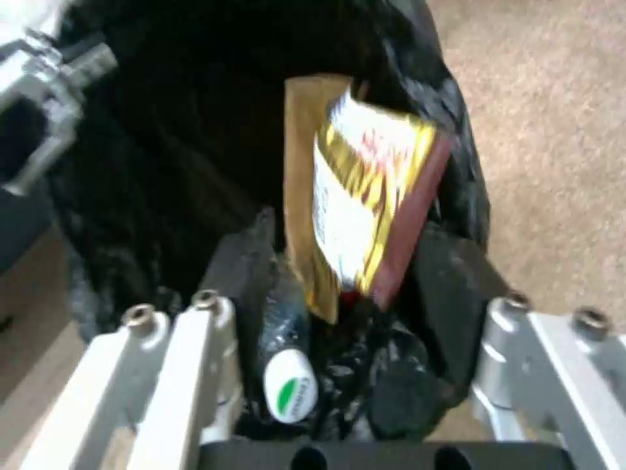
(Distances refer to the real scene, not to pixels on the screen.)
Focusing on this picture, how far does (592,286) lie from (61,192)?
0.50 m

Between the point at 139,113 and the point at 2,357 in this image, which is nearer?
the point at 139,113

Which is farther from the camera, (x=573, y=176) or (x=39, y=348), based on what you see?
(x=39, y=348)

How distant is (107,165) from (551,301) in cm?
45.2

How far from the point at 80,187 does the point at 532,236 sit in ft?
1.57

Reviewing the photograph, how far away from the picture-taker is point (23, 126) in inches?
7.01

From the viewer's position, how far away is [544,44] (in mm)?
547

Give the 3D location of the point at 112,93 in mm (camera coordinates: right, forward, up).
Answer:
(-152, 239, 81)

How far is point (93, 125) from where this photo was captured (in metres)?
0.23

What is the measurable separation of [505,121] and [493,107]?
33 mm

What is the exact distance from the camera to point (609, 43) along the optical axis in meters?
0.49

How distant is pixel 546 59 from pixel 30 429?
1.11 metres

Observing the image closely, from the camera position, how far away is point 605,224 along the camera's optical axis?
0.37m

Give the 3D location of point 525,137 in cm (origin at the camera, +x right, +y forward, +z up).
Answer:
(31.8, 47.4, 11.1)

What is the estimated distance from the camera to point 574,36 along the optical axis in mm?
527

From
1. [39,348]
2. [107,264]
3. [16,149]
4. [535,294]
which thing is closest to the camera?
[16,149]

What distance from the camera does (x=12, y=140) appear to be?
175 millimetres

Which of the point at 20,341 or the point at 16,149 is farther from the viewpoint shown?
the point at 20,341

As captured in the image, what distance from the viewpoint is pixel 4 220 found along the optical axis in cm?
53.1

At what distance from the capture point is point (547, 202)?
414 mm

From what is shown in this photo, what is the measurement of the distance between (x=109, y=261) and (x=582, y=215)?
508mm

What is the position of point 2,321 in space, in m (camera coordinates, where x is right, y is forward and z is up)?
(-0.801, 0.815, -0.164)

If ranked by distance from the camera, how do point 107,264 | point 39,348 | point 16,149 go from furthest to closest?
point 39,348 → point 107,264 → point 16,149
